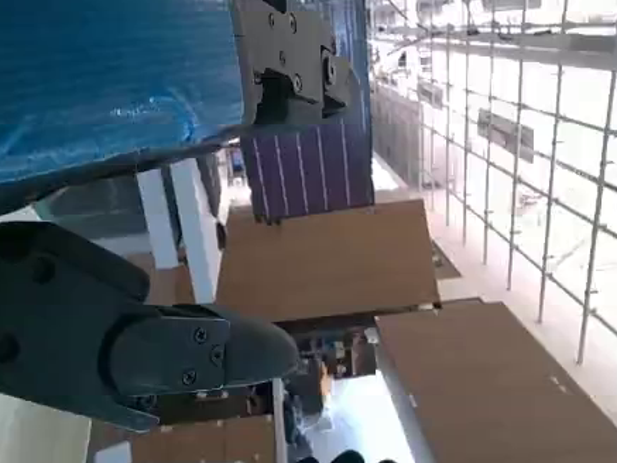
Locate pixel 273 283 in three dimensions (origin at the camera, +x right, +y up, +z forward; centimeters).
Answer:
(-27.4, -39.7, 420.7)

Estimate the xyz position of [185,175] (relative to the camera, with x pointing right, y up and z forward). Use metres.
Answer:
(-0.292, 0.131, 1.304)

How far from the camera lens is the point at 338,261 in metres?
4.307

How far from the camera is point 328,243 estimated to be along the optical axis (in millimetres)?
4416

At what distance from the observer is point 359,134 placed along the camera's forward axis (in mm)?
1514

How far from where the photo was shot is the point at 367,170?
1.566 metres

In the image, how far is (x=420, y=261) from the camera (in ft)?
14.137

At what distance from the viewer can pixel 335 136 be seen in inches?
59.41

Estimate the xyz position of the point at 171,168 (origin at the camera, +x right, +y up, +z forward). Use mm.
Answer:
(-327, 148, 1306)

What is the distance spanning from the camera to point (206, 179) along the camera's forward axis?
4.891 feet

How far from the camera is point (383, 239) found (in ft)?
14.524

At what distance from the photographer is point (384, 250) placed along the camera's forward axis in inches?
171.85
